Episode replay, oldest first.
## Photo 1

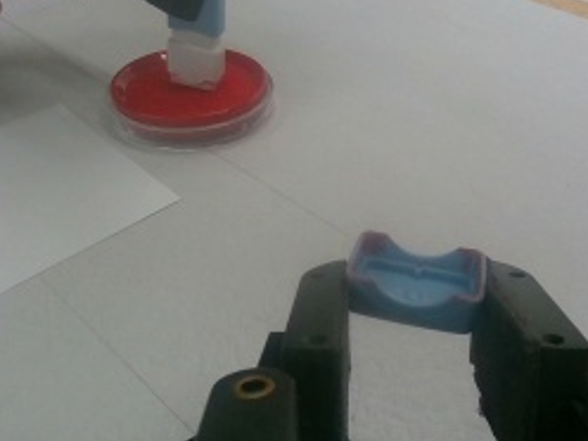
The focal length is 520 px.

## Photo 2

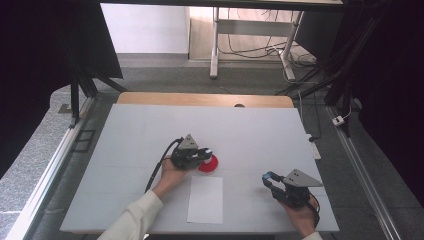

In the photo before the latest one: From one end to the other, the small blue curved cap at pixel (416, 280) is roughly 2.2 cm.
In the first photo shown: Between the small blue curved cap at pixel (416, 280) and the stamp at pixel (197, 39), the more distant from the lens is the stamp.
